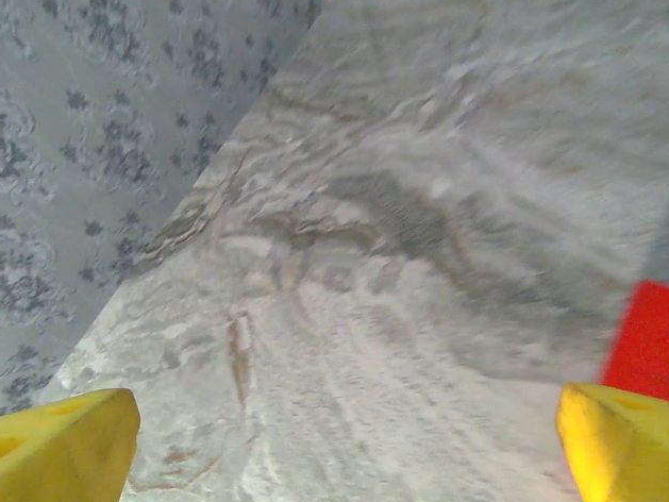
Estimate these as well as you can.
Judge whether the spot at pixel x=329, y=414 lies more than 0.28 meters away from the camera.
no
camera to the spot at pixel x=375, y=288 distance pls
20.7 centimeters
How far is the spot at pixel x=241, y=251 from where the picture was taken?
25.1 centimeters
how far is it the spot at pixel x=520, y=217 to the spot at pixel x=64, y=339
30.2 centimeters
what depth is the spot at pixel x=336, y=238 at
23.5 centimeters
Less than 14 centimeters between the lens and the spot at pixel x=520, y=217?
no
